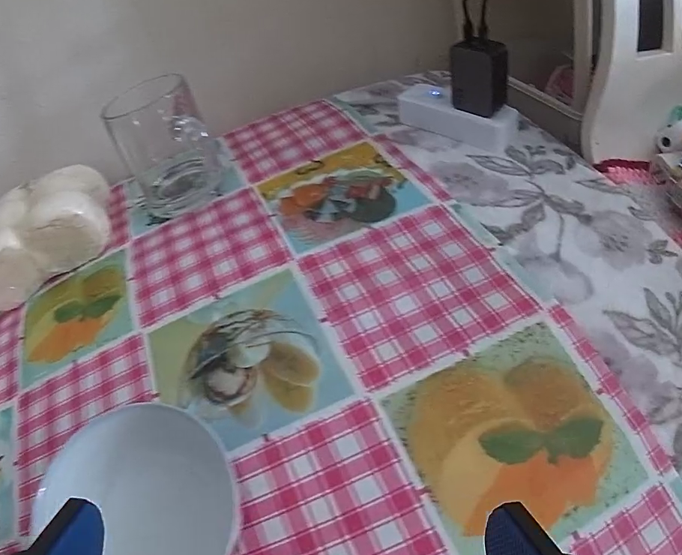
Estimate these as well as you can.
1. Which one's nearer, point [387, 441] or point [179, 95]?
point [387, 441]
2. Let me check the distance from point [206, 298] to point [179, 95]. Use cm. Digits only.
17.3
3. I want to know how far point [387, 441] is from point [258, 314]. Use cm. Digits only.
12.5
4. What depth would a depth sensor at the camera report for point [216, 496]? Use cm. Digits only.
18.3
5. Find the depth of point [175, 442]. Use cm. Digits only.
20.2
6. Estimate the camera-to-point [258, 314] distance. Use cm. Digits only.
30.3
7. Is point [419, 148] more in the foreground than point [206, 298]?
No
